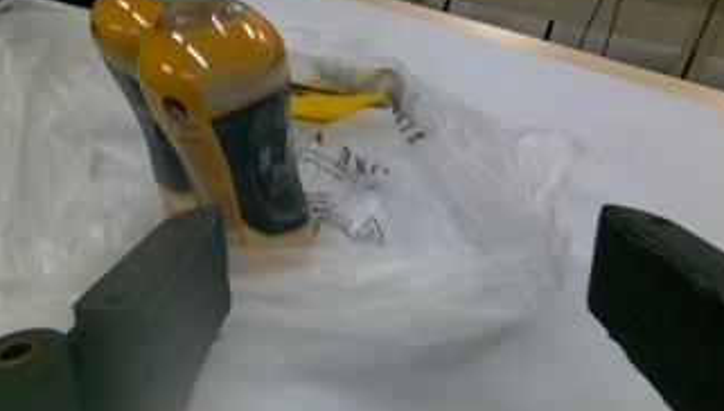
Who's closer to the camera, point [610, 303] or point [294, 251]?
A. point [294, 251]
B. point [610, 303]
B.
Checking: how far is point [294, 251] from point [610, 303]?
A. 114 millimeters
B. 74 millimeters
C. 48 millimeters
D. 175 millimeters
D.
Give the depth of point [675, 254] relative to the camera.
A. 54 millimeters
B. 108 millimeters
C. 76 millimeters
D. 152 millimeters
C.
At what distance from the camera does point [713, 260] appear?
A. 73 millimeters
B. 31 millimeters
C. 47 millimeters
A.
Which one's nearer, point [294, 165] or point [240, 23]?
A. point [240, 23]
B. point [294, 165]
A.
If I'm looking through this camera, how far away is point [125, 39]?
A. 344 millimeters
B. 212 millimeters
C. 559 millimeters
B.
